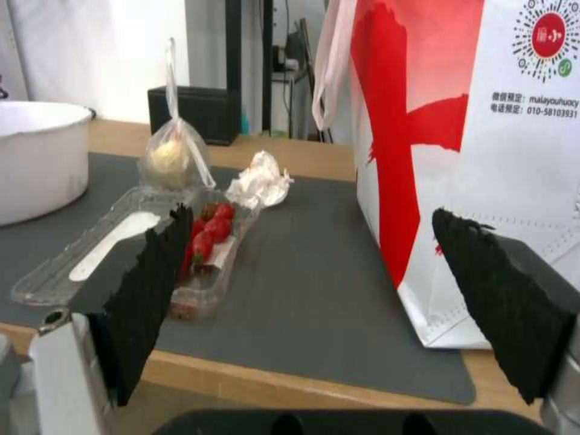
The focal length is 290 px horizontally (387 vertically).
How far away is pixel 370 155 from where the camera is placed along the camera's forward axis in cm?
31.6

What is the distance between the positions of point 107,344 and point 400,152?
25.3cm

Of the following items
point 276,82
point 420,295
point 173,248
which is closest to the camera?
point 173,248

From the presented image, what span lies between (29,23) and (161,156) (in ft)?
2.64

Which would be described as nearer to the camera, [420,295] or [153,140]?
[420,295]

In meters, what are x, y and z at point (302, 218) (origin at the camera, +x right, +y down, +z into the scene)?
(0.019, 0.002, 0.469)

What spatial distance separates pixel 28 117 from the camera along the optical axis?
50.7 cm

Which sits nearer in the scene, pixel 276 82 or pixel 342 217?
pixel 342 217

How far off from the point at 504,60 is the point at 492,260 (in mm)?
172

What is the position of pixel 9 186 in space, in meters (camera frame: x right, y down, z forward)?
(-0.358, -0.029, 0.369)

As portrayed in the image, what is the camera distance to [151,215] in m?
0.42

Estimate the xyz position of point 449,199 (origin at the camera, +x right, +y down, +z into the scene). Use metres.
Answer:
(0.130, -0.011, 0.238)

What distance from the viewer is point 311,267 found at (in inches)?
14.68

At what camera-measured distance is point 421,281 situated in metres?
0.27

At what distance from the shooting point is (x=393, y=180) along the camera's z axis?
0.28 meters

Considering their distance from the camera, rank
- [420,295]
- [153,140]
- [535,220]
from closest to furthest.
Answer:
[535,220] → [420,295] → [153,140]

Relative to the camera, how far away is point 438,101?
23.3cm

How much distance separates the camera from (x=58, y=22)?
869mm

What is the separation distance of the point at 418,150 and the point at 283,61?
1.98 metres

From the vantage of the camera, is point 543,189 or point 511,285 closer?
point 511,285

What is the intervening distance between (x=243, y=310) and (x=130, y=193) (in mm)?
287

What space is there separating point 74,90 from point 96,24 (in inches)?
7.45

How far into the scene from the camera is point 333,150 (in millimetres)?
819
